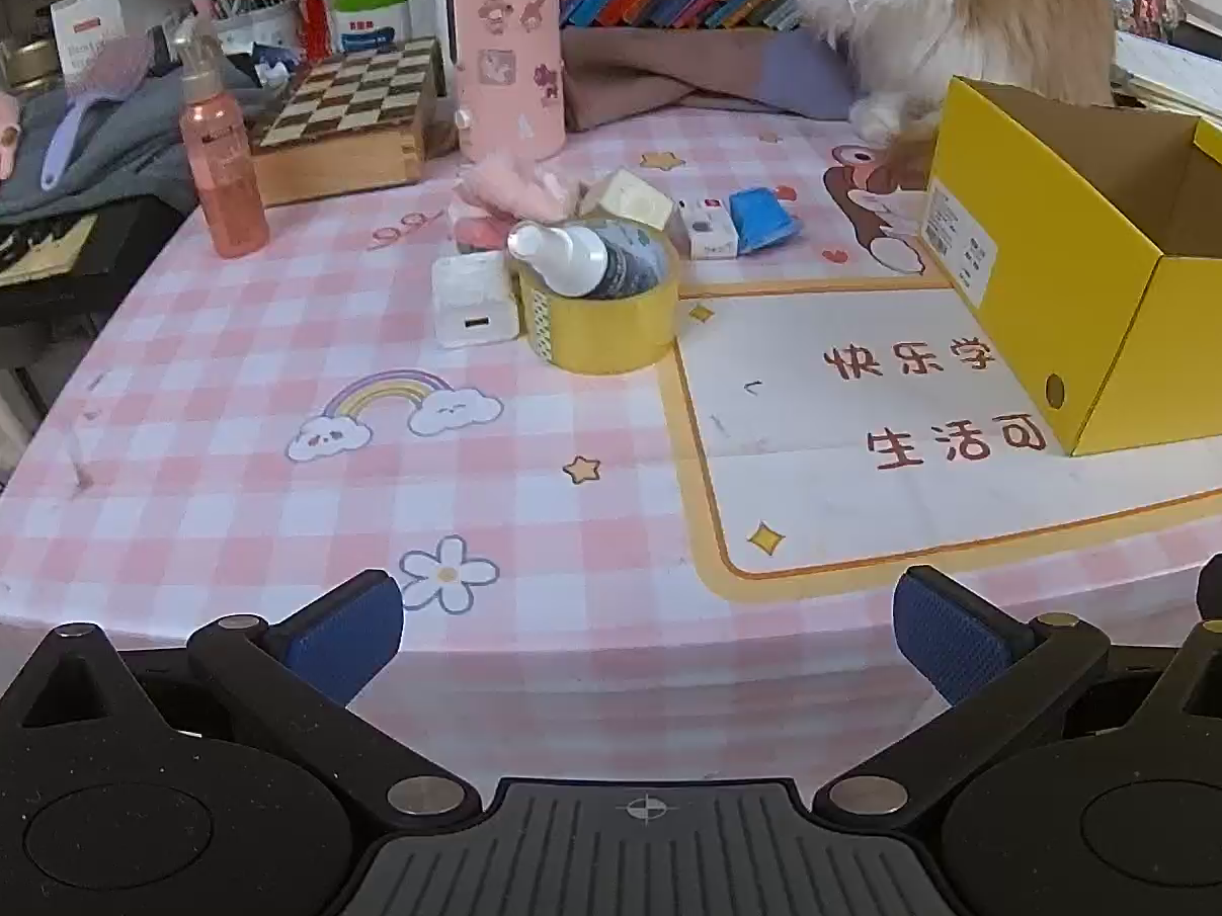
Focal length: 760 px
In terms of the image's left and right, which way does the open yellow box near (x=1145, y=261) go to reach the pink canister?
Left.
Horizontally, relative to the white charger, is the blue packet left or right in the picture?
Right.
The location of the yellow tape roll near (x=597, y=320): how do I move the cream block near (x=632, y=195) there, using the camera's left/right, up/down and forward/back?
Left by 15 mm, down by 78 mm, back by 59 mm.
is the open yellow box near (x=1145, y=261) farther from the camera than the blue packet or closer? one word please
Closer.
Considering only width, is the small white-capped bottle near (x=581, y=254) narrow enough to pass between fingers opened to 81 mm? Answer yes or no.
Yes.
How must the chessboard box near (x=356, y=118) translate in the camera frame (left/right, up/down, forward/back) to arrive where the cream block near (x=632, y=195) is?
Right by 223 mm, down by 104 mm, back by 117 mm.
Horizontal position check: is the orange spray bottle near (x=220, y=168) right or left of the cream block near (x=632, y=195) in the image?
Left.
